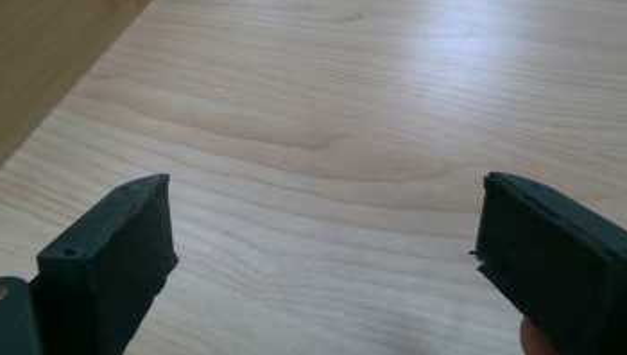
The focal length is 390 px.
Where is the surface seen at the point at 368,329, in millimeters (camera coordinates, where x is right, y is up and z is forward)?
(18, -51, 133)

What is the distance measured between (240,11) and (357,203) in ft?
0.504

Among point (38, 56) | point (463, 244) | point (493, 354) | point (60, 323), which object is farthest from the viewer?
point (38, 56)

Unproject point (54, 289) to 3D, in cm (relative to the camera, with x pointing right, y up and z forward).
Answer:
(-4.1, -1.8, 6.0)

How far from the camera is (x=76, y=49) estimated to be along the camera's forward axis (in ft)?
0.654

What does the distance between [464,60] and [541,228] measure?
0.157 m

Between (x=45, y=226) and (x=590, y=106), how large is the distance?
0.824ft

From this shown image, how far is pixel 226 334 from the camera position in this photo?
0.433 feet

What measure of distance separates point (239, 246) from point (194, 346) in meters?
0.038

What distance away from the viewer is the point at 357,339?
131mm

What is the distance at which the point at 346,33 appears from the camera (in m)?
0.226

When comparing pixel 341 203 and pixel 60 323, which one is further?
pixel 341 203

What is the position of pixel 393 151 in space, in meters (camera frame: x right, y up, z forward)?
(0.035, 0.012, 0.177)

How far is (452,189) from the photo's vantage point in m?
0.165

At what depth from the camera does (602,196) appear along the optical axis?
0.534 ft

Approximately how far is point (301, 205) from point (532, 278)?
95 millimetres

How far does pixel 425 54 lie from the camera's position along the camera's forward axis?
8.42 inches

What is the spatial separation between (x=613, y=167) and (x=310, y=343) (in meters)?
0.147

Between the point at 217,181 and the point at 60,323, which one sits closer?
the point at 60,323

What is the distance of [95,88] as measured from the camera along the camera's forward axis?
20.2 cm

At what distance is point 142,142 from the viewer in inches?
7.12

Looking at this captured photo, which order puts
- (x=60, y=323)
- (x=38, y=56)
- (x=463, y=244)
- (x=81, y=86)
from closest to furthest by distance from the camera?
1. (x=60, y=323)
2. (x=463, y=244)
3. (x=38, y=56)
4. (x=81, y=86)

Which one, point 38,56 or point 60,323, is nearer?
point 60,323
